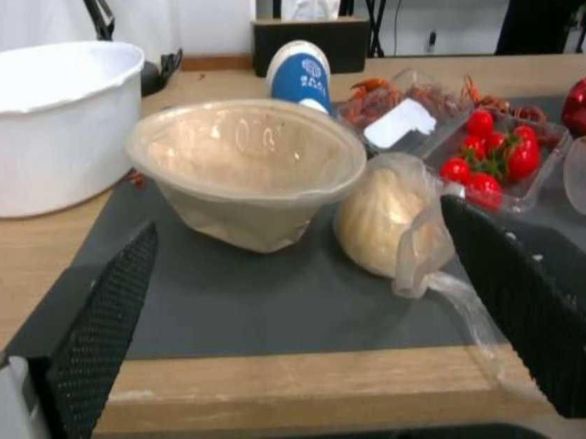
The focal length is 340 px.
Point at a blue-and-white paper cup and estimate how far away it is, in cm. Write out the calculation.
Location: (297, 74)
Endpoints: (270, 64), (329, 80)
Span in pixels = √((329 - 270)² + (80 - 64)²) = 61 px
Physical span ≈ 7.8 cm
Depth = focal length × physical span / span in pixels = 340 × 7.8 / 61 = 43.5 cm
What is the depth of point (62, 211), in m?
0.343
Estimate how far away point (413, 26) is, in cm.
269.6
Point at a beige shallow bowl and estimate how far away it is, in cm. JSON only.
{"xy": [246, 169], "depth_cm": 33.4}
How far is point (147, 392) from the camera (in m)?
0.195
